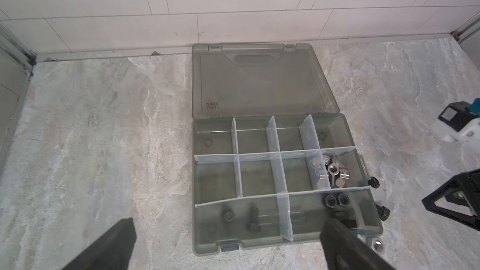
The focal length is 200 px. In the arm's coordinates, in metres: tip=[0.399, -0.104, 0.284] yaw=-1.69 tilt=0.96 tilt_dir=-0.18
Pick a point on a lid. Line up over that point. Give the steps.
Lid: pixel (248, 79)
Going straight down, the gripper lands at: (213, 229)
Gap right in the image ≈ 0.076 m
Gap up in the image ≈ 0.284 m
Image right, in the arm's axes = (cos(yaw), sin(yaw)) = (cos(-1.69), sin(-1.69)) = (-0.119, -0.993)
Image up, in the arm's axes = (-sin(yaw), cos(yaw)) = (0.993, -0.119)
Move = gap right × image right + gap up × image up = 0.076 × (-0.119, -0.993) + 0.284 × (0.993, -0.119) = (0.273, -0.109) m
New position = tip + move = (0.399, -0.104) + (0.273, -0.109) = (0.672, -0.213) m
Distance to move = √(0.273² + (-0.109)²) = 0.294 m
Lined up to begin with (within 0.02 m)? 0.294 ≥ 0.02, so no
